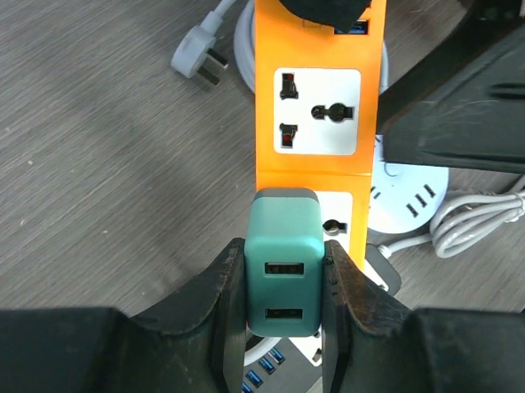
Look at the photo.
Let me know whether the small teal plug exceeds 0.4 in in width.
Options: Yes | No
Yes

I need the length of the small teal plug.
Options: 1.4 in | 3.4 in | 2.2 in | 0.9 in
2.2 in

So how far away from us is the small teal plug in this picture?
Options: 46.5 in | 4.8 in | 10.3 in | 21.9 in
4.8 in

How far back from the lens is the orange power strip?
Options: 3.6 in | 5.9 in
5.9 in

